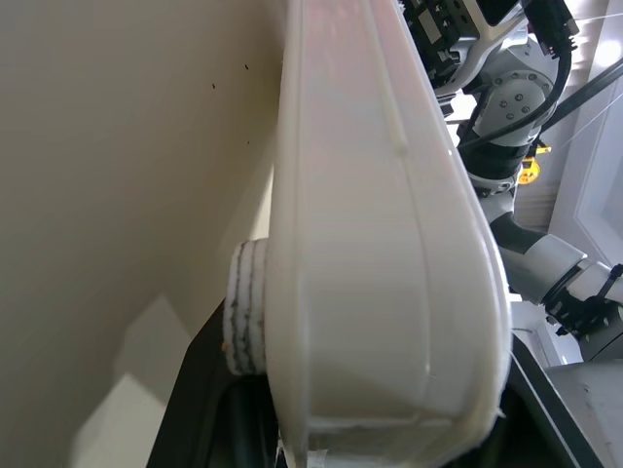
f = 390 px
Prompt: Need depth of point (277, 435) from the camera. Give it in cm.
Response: about 7cm

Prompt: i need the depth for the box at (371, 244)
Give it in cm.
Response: about 6cm

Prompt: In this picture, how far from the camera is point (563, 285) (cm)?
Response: about 33cm

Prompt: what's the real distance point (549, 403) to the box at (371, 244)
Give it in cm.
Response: about 4cm

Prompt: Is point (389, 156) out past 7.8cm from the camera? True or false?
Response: false

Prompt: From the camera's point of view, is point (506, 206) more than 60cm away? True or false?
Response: false

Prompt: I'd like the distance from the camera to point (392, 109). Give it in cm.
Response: about 7cm

